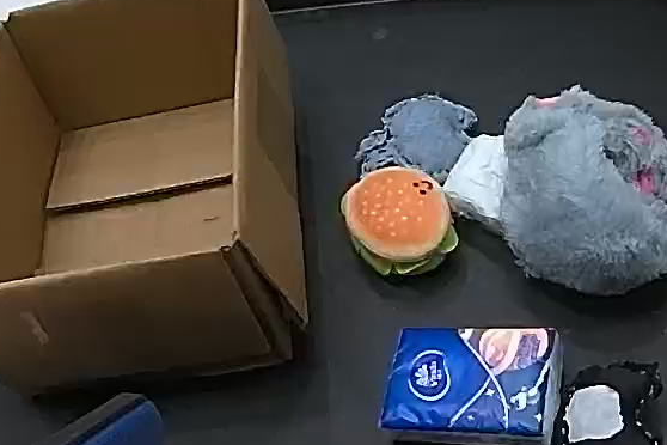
Input: If the grey plush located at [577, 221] were pushed sideways toward the image's middle, would it go left or right?
Output: left
Input: To back away from the grey plush, should the gripper move toward the right or left side of the image?
Output: left
Input: Would the blue packet located at [458, 383] appear on the left or right if this photo were shown unmirrored?
Output: right
Input: Using screen coordinates where y increases downward, is the dy needed to move a cursor from the blue packet located at [458, 383] to the grey plush negative or positive?
Output: negative
Input: Hit the blue packet located at [458, 383] sideways toward the nearest side edge of the frame. Which way is that, right or left?
Output: right
